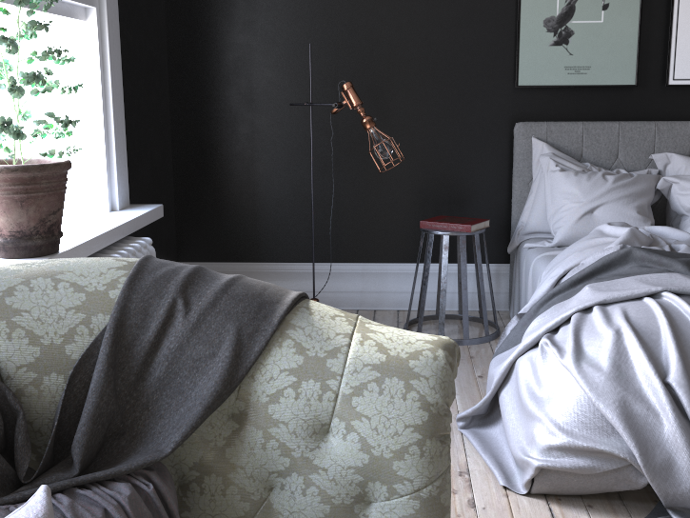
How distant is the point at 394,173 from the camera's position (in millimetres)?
5754

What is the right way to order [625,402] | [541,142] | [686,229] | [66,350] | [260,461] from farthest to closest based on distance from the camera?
[541,142]
[686,229]
[625,402]
[260,461]
[66,350]

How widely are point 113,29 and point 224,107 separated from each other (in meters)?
1.56

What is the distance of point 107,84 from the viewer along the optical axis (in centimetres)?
419

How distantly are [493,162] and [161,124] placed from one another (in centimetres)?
223

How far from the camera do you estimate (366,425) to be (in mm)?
1773

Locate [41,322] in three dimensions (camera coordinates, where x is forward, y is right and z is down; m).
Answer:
(1.68, -0.60, 0.13)

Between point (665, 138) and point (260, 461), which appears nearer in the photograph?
point (260, 461)

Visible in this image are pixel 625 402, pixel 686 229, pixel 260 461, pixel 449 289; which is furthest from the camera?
pixel 449 289

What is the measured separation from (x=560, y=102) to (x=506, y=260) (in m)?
1.12

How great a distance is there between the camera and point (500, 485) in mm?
3235

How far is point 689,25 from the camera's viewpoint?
5399mm

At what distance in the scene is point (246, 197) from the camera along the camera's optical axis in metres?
5.85

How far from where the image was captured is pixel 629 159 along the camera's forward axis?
5.46 meters

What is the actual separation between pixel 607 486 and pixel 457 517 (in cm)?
56

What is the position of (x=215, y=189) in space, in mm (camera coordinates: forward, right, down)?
(5854, -896, -478)

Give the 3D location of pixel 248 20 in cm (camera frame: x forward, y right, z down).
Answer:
(562, -64, -158)

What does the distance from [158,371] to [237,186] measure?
13.7ft

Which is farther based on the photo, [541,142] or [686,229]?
[541,142]

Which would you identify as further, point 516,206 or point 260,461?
point 516,206

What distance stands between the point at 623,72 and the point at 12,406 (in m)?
4.84

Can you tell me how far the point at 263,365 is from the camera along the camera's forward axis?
181cm

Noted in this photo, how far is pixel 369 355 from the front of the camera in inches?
72.4
